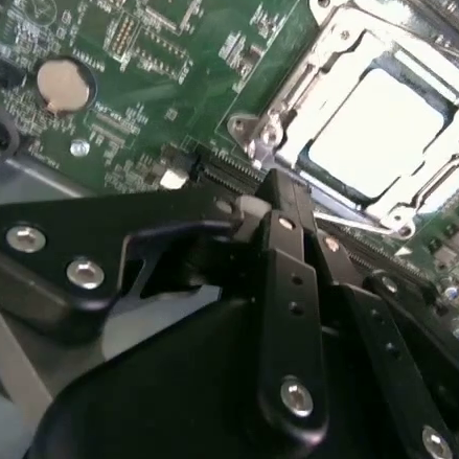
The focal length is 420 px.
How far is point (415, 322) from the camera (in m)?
0.11
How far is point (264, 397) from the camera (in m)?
0.06
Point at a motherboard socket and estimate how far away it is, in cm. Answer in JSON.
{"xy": [274, 124], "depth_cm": 16.7}
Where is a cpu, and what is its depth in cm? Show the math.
Pixel: (376, 124)
Opposite edges: (343, 182), (413, 91)
Size in pixels = √((413 − 343)² + (182 − 91)²) = 115 px
Actual size ≈ 4.5 cm
Distance from the camera = focal length × actual size / size in pixels = 420 × 4.5 / 115 = 16.4 cm
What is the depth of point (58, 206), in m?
0.08
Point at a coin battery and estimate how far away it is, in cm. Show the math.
Pixel: (64, 86)
Opposite edges: (37, 88), (93, 82)
Size in pixels = √((93 − 37)² + (88 − 82)²) = 56 px
Actual size ≈ 2.2 cm
Distance from the camera = focal length × actual size / size in pixels = 420 × 2.2 / 56 = 16.5 cm
